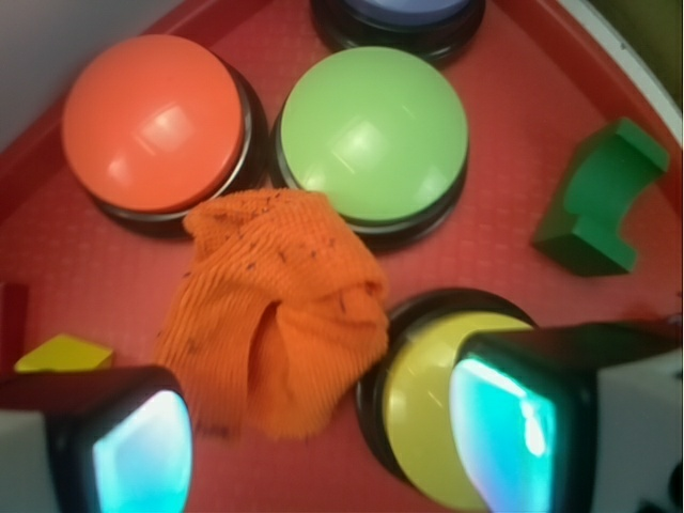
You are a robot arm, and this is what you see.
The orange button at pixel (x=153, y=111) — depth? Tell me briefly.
About 12.8 cm.
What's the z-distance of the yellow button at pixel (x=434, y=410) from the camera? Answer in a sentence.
The yellow button at pixel (x=434, y=410) sits about 12.2 cm away.
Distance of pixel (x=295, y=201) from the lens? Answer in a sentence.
The camera is 11.5 cm from pixel (x=295, y=201).
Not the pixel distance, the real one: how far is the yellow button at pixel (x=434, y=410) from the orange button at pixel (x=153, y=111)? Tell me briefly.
About 14.9 cm, straight-line.
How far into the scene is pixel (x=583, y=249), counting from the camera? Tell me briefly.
Somewhere near 13.7 cm.
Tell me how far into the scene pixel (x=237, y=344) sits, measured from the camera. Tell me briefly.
13.0 cm, roughly.
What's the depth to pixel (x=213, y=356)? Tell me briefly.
Somewhere near 12.3 cm.
